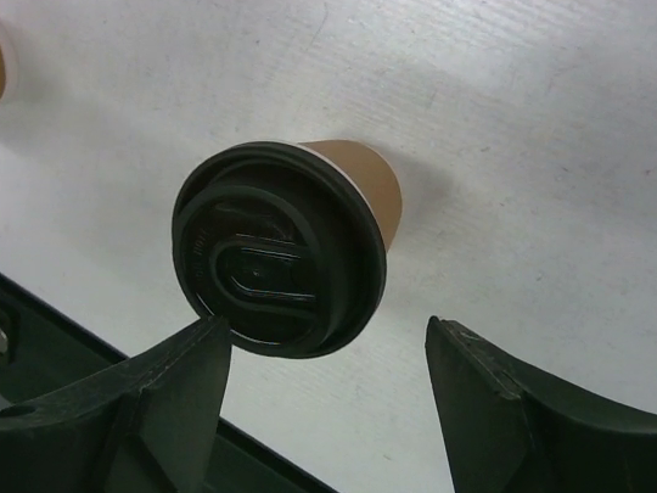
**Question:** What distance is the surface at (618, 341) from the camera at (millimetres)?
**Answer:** Around 241 mm.

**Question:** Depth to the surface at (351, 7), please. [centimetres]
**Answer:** I'd estimate 23.4 cm.

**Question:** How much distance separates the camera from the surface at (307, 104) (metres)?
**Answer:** 0.259 m.

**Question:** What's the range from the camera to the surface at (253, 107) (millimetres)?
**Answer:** 272 mm from the camera.

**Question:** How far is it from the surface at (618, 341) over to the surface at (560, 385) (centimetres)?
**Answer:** I get 18.8 cm.

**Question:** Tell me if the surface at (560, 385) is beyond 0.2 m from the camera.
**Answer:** No

